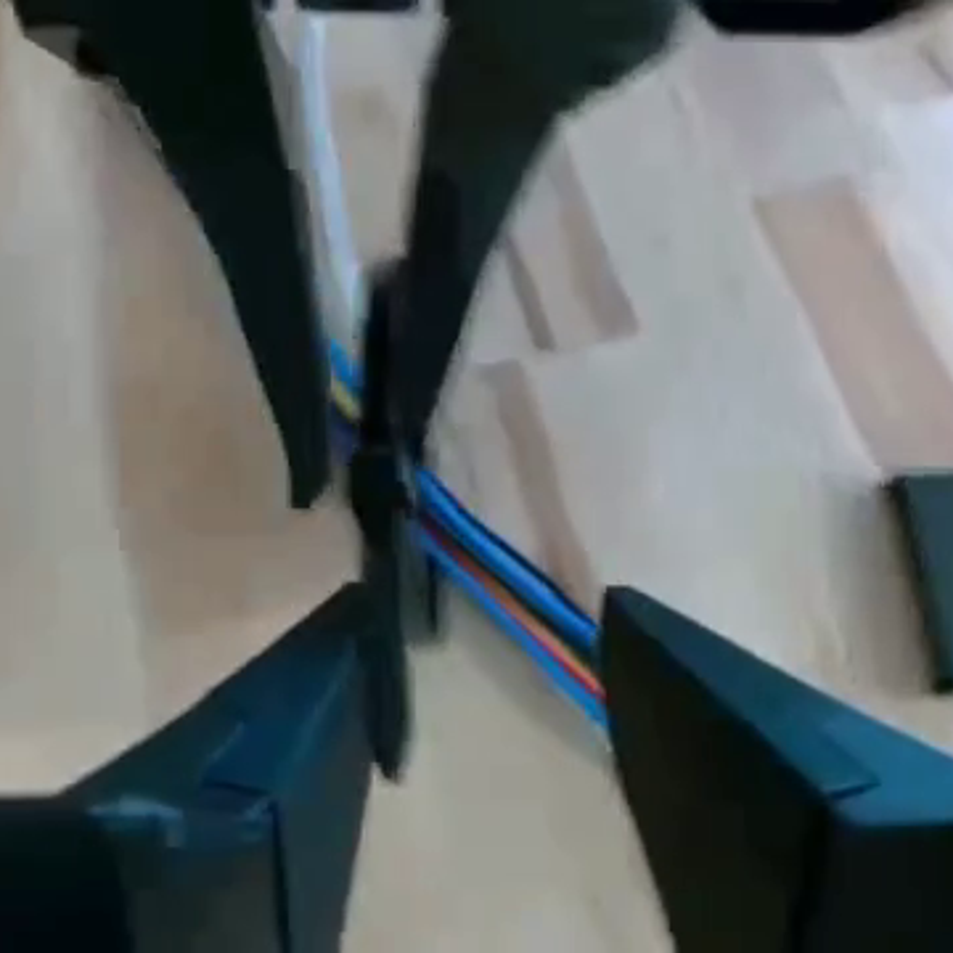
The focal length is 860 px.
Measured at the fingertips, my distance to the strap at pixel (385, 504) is 3 cm.
